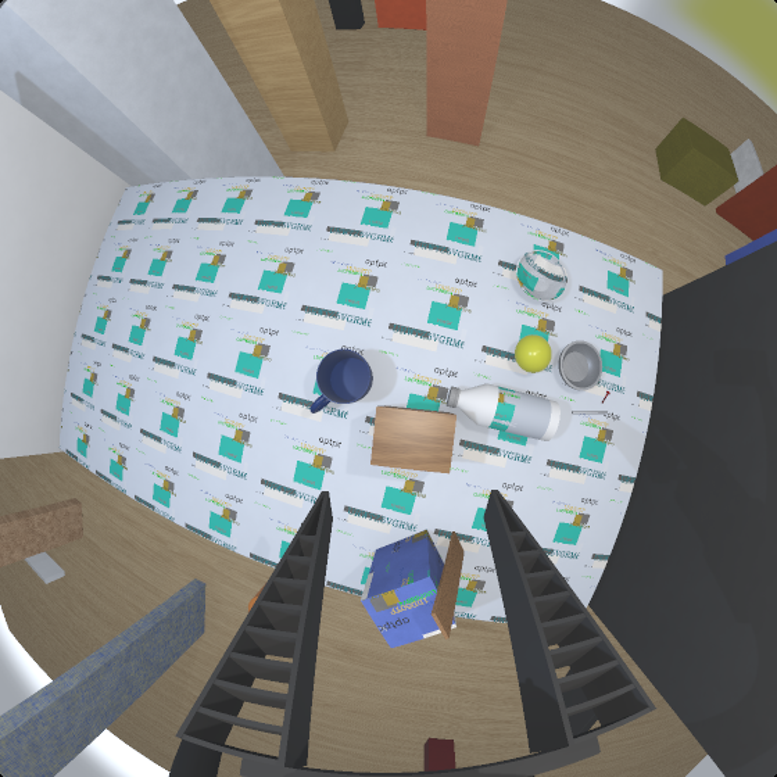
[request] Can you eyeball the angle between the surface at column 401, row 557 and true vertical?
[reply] About 0°
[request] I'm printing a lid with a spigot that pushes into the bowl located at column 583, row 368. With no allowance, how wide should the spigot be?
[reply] About 2.8 inches
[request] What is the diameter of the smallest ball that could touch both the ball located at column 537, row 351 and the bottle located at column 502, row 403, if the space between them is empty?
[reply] About 1.3 inches
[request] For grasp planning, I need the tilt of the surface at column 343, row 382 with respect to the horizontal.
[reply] About 0°
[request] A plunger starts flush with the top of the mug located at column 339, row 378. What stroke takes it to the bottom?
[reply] About 2.4 inches
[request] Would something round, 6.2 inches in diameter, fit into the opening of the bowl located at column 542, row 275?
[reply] No
